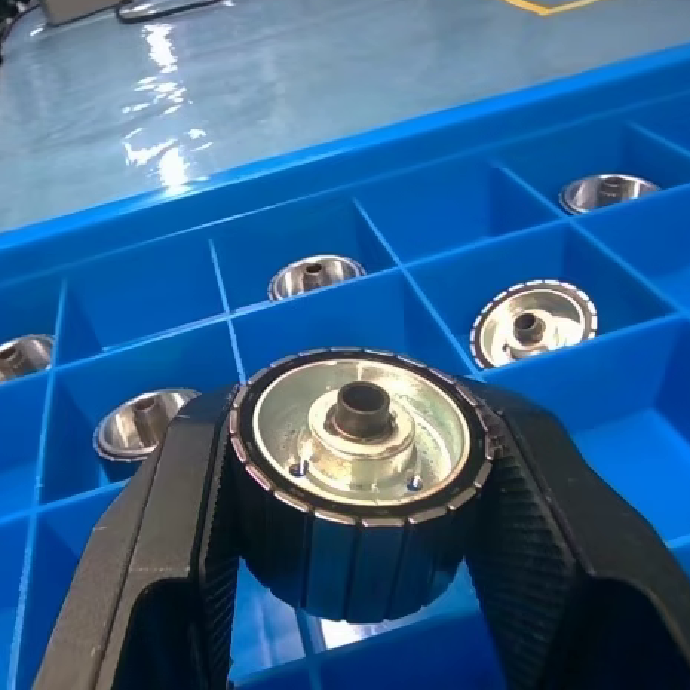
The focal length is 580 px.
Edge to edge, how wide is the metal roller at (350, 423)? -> 3.0 cm
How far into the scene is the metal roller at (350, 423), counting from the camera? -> 7.5 cm
